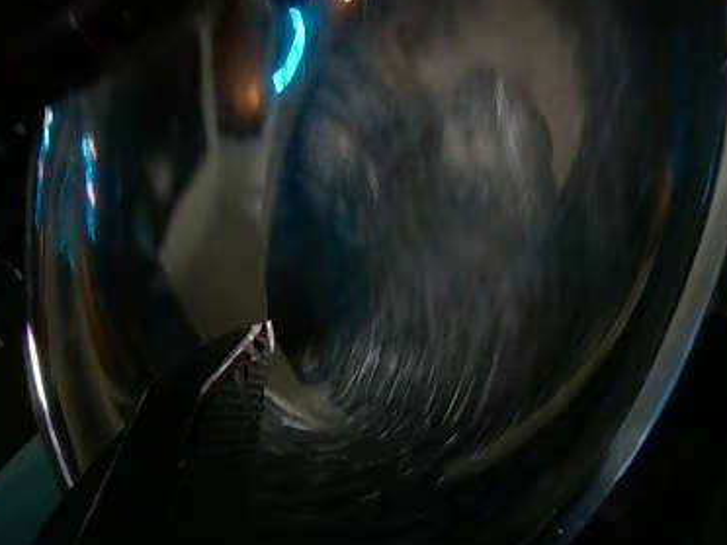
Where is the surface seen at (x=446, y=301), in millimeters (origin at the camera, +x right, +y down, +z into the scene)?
(16, 5, 148)

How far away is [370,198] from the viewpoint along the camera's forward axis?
0.547 feet

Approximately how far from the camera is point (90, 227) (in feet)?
0.673

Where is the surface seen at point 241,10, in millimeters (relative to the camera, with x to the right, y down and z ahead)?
(-27, -58, 174)

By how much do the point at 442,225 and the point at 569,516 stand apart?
0.081m

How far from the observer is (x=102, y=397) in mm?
175

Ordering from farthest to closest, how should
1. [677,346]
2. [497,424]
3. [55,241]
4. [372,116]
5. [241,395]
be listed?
[55,241] → [372,116] → [497,424] → [241,395] → [677,346]

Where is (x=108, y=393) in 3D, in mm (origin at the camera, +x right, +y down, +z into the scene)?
(-53, 25, 174)

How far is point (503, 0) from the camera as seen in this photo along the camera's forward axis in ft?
0.445

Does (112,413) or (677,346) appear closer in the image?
(677,346)

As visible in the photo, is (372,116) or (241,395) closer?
(241,395)

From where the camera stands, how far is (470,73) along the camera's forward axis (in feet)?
0.476

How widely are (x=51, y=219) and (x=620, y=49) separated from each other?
14.2cm

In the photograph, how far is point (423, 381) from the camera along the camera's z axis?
0.143 meters

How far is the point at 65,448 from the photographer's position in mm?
172

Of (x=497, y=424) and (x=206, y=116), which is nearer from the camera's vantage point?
(x=497, y=424)

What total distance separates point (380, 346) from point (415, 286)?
1.4 cm

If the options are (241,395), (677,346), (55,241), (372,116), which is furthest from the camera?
(55,241)

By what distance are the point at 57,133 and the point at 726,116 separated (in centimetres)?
16.9

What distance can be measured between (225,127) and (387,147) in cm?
4.2

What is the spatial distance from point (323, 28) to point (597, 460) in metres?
0.119

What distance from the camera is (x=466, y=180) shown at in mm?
147

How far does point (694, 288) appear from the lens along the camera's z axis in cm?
7.5
